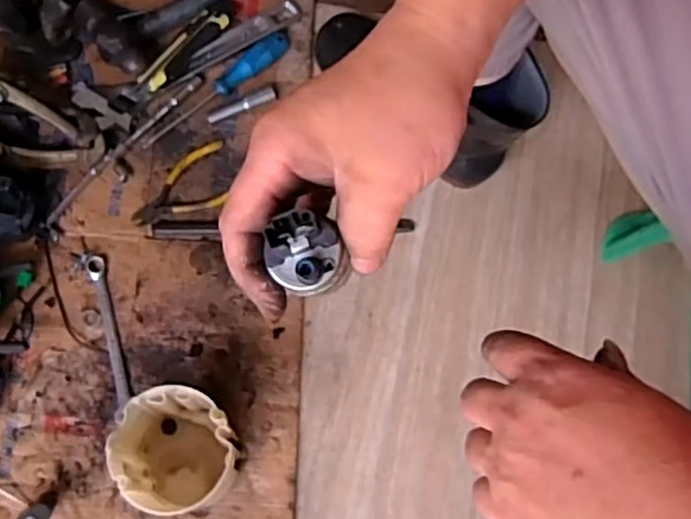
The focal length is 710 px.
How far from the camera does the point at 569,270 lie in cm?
76.5

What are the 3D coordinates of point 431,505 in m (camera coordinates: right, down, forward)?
(0.078, 0.233, 0.690)

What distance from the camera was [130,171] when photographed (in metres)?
0.744

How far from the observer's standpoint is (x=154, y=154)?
29.65 inches

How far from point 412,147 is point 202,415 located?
0.464m

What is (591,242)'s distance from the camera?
0.770 meters

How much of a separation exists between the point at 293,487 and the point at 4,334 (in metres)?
0.326

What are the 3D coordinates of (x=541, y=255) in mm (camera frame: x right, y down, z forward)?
(198, -4, 768)

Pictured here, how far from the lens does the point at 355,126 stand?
272 mm

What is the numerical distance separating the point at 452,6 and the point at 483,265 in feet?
1.652

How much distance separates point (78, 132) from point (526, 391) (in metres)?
0.568

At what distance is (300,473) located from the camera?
0.674 m

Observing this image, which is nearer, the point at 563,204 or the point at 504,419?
the point at 504,419

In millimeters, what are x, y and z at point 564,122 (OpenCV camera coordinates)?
(229, -146, 796)

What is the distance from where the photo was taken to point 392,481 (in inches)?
26.96

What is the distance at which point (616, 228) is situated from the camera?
2.520 ft

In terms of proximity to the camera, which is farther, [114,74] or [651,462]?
[114,74]

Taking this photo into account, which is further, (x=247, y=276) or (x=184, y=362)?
(x=184, y=362)

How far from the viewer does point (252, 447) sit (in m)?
0.674

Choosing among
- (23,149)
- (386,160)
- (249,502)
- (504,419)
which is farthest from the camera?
(23,149)

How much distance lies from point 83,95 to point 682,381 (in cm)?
67.9

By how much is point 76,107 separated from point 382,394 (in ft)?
1.452

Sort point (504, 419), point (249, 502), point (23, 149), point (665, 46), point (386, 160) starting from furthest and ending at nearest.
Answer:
point (23, 149) → point (249, 502) → point (665, 46) → point (504, 419) → point (386, 160)
